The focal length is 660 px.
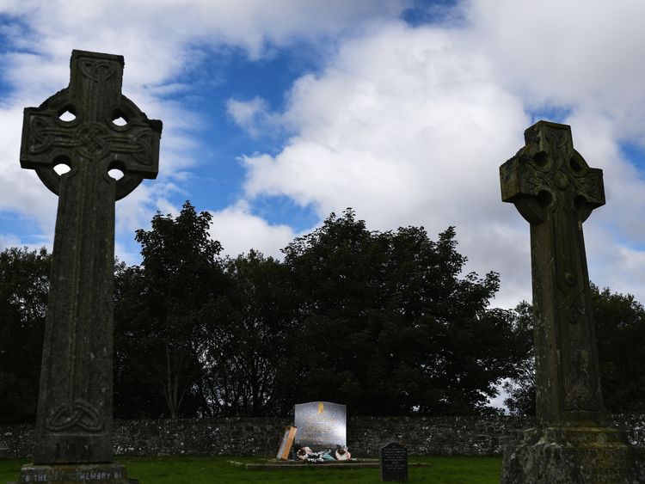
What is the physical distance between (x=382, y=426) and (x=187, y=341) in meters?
11.1

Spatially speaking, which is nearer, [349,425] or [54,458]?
[54,458]

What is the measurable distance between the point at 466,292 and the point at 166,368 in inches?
581

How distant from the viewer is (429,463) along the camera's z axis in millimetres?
18750

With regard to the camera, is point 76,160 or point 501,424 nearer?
point 76,160

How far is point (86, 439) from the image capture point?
5.65 metres

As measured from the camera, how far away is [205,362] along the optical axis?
107 feet

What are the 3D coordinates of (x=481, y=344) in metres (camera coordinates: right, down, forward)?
(7.35, 4.74, 30.38)

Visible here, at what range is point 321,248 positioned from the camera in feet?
108

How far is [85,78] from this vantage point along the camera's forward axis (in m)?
6.70

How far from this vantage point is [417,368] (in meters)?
29.2

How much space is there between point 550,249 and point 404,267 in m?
24.6

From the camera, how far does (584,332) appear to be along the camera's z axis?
7.21 metres

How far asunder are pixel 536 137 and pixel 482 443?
55.1 feet

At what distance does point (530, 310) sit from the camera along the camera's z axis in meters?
44.7

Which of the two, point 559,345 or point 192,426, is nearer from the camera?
point 559,345

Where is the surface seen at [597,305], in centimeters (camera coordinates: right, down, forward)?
(1706, 395, 4072)

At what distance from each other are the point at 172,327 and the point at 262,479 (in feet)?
49.4

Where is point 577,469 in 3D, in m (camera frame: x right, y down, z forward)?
(2.48, 2.22, 6.39)

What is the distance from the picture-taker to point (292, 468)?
18.0 metres

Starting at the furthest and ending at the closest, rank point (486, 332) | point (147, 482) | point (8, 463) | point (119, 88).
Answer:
point (486, 332)
point (8, 463)
point (147, 482)
point (119, 88)

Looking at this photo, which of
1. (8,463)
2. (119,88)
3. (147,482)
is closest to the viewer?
(119,88)

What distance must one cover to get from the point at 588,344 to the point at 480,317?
25.5 m
